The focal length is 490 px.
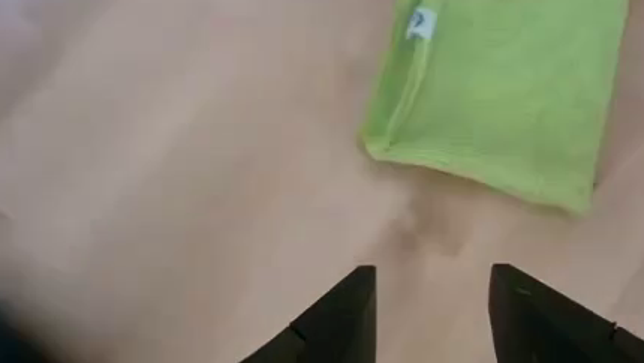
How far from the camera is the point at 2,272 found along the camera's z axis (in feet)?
1.015

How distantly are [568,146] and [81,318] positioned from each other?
1.028ft

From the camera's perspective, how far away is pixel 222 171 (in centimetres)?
31.6

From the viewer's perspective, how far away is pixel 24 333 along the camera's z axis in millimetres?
301

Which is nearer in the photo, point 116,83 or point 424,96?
point 424,96

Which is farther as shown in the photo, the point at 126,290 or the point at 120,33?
the point at 120,33

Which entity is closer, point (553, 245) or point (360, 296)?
point (360, 296)

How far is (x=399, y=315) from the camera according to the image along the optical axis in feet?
0.929

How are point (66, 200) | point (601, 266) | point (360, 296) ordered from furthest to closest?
point (66, 200), point (601, 266), point (360, 296)

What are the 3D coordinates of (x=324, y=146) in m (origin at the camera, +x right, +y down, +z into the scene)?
(0.003, -0.022, 0.312)

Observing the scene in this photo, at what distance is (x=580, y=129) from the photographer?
29.3cm

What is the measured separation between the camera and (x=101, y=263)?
0.304 metres

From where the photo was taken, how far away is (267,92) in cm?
32.4

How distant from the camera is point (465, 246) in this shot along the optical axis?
0.945 feet

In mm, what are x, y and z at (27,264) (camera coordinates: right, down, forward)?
(-173, 50, 307)

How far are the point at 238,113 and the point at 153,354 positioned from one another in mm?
154

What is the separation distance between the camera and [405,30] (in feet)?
1.014

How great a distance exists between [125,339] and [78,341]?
0.028 m

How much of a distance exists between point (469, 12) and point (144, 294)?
0.271 m

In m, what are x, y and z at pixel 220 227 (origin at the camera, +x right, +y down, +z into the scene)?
(-0.061, 0.028, 0.308)

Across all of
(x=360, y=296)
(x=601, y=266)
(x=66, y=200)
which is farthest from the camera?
(x=66, y=200)

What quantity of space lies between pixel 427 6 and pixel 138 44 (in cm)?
19.1

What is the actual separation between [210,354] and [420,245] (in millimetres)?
140
